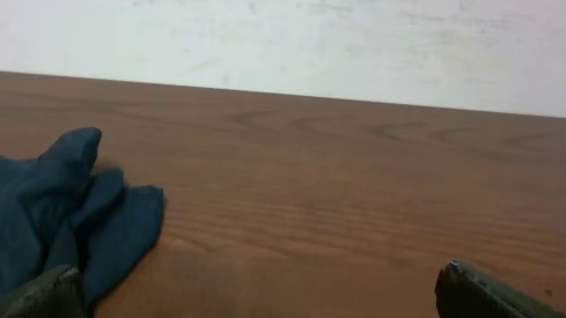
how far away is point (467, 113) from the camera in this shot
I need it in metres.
0.617 m.
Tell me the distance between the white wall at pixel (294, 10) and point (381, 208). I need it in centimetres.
31.3 cm.
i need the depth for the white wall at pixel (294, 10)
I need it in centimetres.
53.7 cm.
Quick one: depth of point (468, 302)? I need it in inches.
3.4 in.
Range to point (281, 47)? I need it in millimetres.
565 mm.
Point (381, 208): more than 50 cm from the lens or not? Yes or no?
No.
